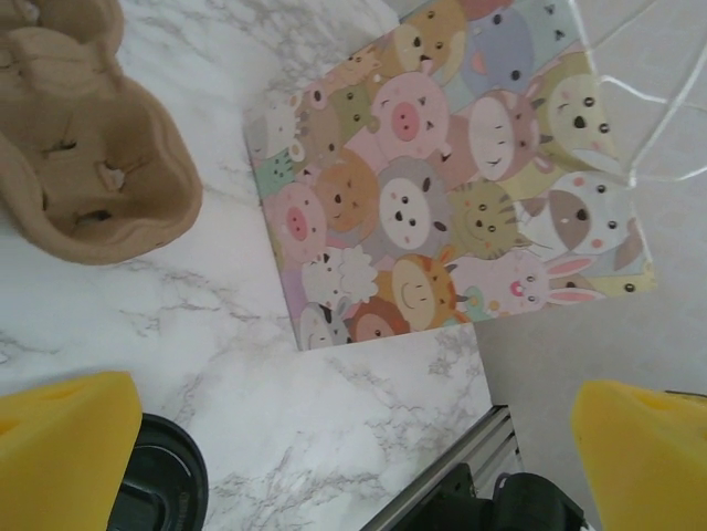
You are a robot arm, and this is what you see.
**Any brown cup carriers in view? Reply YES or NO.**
YES

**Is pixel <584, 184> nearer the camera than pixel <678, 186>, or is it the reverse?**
pixel <584, 184>

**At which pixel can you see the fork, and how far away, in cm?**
fork not found

